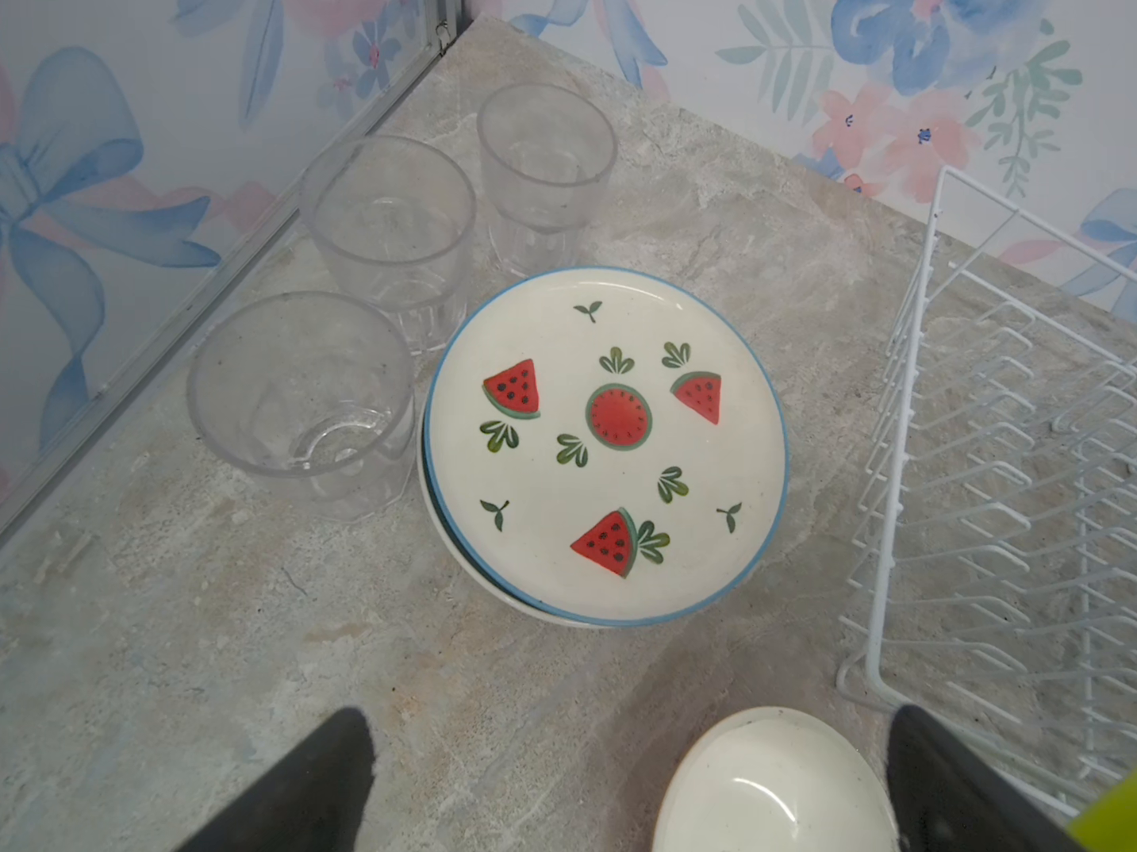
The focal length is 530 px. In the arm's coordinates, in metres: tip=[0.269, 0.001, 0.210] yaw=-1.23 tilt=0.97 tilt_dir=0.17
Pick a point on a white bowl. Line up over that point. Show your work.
White bowl: at (777, 819)
Where the gripper would land: (530, 736)
Gap right in the image ≈ 0.131 m
Gap up in the image ≈ -0.037 m
Image right, in the arm's axes = (cos(yaw), sin(yaw)) = (cos(-1.23), sin(-1.23)) = (0.334, -0.942)
Image up, in the arm's axes = (-sin(yaw), cos(yaw)) = (0.942, 0.334)
Move = gap right × image right + gap up × image up = 0.131 × (0.334, -0.942) + (-0.037) × (0.942, 0.334) = (0.009, -0.136) m
New position = tip + move = (0.269, 0.001) + (0.009, -0.136) = (0.278, -0.135) m
Distance to move = √(0.009² + (-0.136)²) = 0.136 m
Lined up to begin with (within 0.02 m)? 0.136 ≥ 0.02, so no
